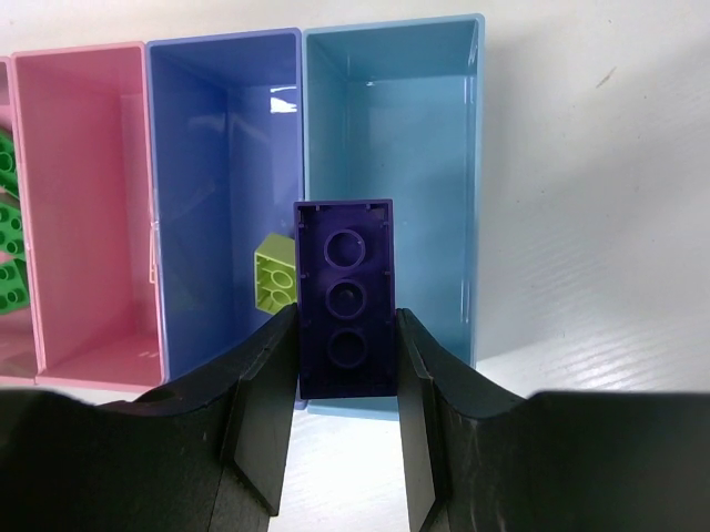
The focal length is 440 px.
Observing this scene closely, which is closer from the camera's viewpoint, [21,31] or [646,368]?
[646,368]

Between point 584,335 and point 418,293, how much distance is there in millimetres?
94

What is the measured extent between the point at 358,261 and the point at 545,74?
166mm

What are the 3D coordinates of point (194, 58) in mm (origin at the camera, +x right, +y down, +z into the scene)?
(-82, -99, 209)

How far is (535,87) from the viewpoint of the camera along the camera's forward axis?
0.754 ft

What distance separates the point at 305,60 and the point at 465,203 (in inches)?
4.47

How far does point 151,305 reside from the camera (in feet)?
0.95

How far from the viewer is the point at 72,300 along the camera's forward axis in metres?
0.24

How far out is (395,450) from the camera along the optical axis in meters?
0.27

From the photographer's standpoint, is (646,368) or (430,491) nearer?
(430,491)

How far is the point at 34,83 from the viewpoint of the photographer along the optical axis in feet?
0.72

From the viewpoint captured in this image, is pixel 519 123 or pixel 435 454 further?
pixel 519 123

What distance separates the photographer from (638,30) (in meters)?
0.22

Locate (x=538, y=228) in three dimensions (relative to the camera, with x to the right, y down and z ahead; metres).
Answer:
(0.095, -0.019, 0.238)

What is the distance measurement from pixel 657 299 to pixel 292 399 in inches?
8.16

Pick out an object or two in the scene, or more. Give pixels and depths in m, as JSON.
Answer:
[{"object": "light-blue tray", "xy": [388, 133], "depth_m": 0.246}, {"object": "periwinkle tray", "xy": [222, 133], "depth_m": 0.256}, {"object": "dark-blue brick", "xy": [343, 266], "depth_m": 0.138}]

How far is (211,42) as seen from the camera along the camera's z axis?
0.629 feet

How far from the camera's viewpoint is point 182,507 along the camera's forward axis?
60 millimetres
